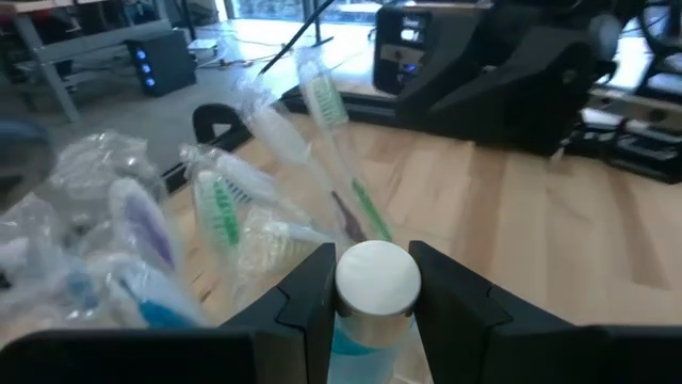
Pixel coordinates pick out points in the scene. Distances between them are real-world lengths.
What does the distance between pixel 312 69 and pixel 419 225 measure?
20.9 centimetres

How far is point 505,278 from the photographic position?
0.948ft

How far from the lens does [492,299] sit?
6.8cm

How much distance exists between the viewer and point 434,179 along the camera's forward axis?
413mm

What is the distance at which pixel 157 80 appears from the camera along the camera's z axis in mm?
3156

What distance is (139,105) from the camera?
305.5 cm

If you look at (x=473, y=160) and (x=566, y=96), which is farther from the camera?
(x=473, y=160)

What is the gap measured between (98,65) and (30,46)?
77.0 centimetres

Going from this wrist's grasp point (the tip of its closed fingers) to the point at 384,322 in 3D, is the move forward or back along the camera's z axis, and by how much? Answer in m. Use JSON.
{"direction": "back", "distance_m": 0.026}

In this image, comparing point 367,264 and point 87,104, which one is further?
point 87,104

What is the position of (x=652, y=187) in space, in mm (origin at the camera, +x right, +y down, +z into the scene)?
(347, -9, 382)

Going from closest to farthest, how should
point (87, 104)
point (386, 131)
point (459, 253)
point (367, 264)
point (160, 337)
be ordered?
point (160, 337) < point (367, 264) < point (459, 253) < point (386, 131) < point (87, 104)

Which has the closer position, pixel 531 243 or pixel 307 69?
pixel 307 69

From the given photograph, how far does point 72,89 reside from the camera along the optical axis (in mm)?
3135

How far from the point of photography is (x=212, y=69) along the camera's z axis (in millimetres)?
3799

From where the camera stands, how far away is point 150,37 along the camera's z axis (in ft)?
10.00

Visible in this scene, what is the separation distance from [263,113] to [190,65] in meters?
3.74

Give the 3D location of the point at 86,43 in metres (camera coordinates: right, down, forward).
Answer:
(-2.128, -1.262, 2.832)

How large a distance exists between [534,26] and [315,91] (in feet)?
0.37

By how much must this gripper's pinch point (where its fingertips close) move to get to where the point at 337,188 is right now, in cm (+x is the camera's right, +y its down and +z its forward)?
(-1.3, -2.3, 7.9)

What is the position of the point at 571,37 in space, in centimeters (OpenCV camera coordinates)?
(10.1, -6.9, 15.0)

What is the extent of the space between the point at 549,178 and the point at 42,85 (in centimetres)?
390.0

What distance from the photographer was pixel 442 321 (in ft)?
0.25

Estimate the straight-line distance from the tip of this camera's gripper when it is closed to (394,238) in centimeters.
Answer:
23.0

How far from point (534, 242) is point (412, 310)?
28.5 cm

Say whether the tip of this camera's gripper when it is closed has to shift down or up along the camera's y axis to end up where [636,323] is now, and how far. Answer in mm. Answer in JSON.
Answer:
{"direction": "down", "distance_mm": 75}

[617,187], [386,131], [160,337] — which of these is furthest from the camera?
[386,131]
